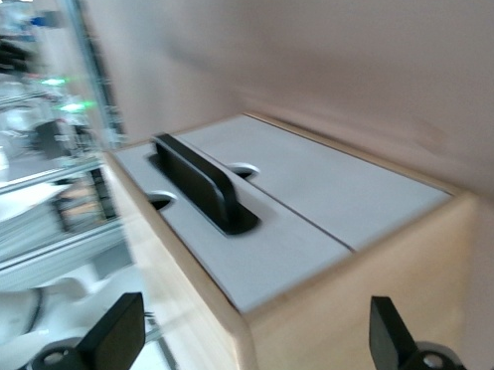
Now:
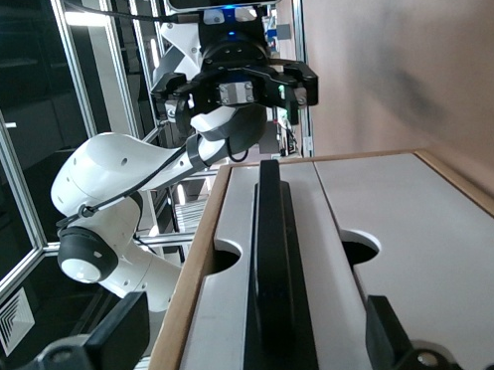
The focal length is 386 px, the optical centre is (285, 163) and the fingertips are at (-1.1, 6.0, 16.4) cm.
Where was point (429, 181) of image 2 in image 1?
[264, 128]
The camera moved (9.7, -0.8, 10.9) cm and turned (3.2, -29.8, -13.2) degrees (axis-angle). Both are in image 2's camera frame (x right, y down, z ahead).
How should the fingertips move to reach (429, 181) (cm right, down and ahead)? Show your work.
In image 1: (264, 128)
Lens distortion: small
Without the rotation = (264, 128) rotated by (-3.2, 29.8, 13.2) degrees = (484, 168)
Disparity in x = 484 − 429 = 55 px
Pixels from centre = 484 − 285 = 199 px
Depth = (focal length × move right − pixels from centre × move ahead) ÷ disparity = (386 × 9.7 − 199 × 10.9) ÷ 55 = (3744.2 − 2169.1) ÷ 55 = 1575.1 ÷ 55 = 28.6 cm
Right of the camera = (x − centre x) × depth ÷ focal length = (429 − 285) × 28.6 ÷ 386 = 10.7 cm
Down from the camera = (y − centre y) × depth ÷ focal length = (181 − 163) × 28.6 ÷ 386 = 1.3 cm
Offset = (right, down, depth) − fingertips = (10.7, 1.3, 28.6) − (-1.1, 6.0, 16.4) = (11.8, -4.7, 12.2) cm
Is that point where the fingertips would close? no
